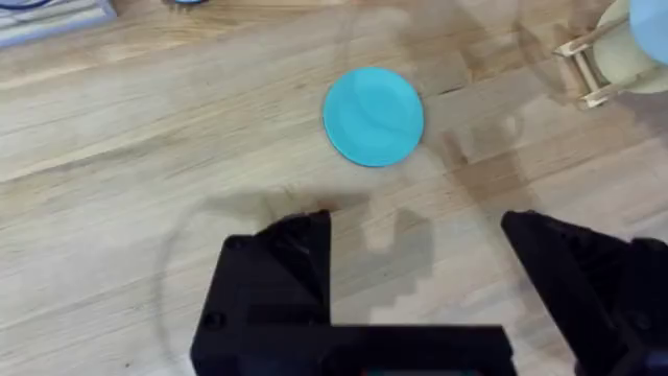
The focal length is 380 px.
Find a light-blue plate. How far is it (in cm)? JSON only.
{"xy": [372, 110], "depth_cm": 43.3}
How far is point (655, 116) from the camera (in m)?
0.48
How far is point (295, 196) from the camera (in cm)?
41.5
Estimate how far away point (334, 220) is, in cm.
41.6
